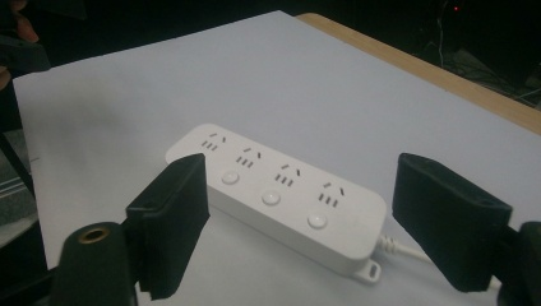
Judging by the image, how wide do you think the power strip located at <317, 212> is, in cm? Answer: 7.2 centimetres
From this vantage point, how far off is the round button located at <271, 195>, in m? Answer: 0.234 metres
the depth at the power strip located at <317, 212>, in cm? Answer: 22.4 centimetres
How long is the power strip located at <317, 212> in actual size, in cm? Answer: 20.0 centimetres
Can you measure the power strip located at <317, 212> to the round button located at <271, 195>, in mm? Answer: 40 millimetres
